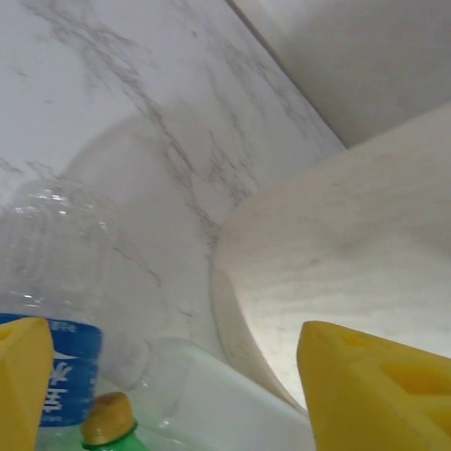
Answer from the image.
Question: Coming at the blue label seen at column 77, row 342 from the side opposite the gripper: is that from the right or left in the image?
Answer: left

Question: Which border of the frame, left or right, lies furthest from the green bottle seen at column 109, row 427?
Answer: right

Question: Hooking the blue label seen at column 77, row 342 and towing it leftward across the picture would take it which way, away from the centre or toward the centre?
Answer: away from the centre

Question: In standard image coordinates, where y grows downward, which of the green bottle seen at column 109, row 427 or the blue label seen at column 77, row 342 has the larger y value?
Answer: the green bottle

